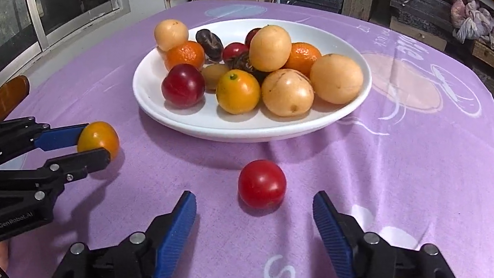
### whats closer to the camera the cherry tomato located at [261, 184] or the small orange fruit located at [190, 52]
Format: JSON
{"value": "cherry tomato"}

### How wide does the hand have to open to take the cherry tomato located at [261, 184] in centimetres? Format: JSON
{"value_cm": 2.9}

### camera to the white plate distance pls
(in centimetres) Format: JSON
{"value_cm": 19.1}

### If you measured straight from the white plate located at [206, 120] to the cherry tomato located at [261, 184] with a ruler, what would you get in centimetres? Format: JSON
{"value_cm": 8.9}

